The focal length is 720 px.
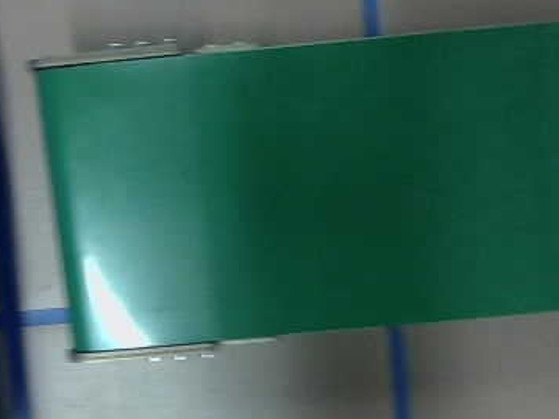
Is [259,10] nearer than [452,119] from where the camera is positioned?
No

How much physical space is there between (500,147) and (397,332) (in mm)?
136

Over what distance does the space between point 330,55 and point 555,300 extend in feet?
0.58

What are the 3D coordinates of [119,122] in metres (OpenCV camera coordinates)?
(-0.083, -0.045, 0.374)

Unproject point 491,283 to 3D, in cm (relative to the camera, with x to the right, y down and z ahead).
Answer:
(11.2, 4.0, 39.2)

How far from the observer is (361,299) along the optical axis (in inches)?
15.26

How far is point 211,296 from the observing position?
38.2 cm

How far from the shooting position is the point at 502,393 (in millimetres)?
467

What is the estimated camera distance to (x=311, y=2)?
0.45 meters

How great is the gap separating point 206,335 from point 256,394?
93 mm

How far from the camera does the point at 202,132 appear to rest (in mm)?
378

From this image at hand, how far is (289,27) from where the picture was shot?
0.45 metres

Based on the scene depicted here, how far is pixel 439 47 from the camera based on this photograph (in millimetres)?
385

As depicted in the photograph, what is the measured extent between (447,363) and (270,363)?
0.11m

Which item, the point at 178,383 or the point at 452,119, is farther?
the point at 178,383

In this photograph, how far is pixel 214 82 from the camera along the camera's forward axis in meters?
0.38

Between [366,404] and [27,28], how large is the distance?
1.028 ft

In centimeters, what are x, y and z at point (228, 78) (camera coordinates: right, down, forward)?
(-2.6, -6.7, 37.7)

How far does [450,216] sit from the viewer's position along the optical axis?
15.36 inches

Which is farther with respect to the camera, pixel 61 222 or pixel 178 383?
pixel 178 383

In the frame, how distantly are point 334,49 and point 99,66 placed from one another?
0.400 ft
